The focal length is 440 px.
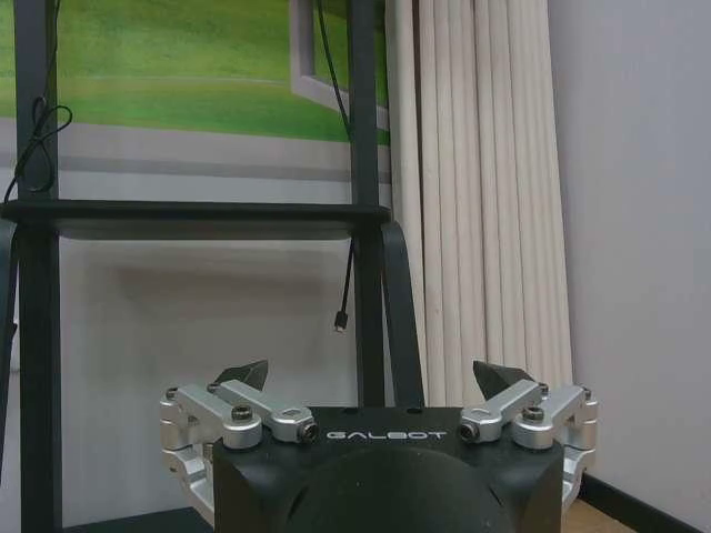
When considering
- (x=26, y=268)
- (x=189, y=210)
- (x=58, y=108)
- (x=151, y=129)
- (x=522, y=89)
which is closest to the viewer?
(x=189, y=210)

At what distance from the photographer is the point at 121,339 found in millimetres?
783

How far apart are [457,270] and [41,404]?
72.0cm

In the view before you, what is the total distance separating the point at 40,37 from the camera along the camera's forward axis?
2.109ft

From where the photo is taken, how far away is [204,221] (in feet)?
1.86

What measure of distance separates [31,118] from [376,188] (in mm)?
546

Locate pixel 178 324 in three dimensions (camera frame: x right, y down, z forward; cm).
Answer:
(-32.1, 10.3, 81.4)

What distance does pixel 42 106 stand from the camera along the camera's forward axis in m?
0.64

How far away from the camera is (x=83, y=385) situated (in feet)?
2.50

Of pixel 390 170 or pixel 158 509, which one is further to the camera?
pixel 390 170

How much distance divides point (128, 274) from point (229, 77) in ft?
1.41

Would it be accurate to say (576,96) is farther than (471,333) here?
Yes

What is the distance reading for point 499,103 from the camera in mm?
889

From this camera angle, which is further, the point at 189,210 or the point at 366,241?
the point at 366,241

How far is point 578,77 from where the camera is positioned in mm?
914

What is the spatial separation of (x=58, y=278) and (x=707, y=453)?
1085mm

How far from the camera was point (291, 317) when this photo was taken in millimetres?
884

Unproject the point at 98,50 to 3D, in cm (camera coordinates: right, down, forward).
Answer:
(-45.5, -39.9, 78.2)

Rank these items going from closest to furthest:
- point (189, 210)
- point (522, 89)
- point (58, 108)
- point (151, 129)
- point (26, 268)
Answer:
1. point (189, 210)
2. point (26, 268)
3. point (58, 108)
4. point (151, 129)
5. point (522, 89)

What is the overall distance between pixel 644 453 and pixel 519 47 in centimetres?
84.4

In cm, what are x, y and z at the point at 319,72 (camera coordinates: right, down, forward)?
(-6.3, -41.9, 91.8)

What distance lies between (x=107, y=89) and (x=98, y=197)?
199 millimetres

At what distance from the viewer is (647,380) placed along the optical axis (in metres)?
0.79
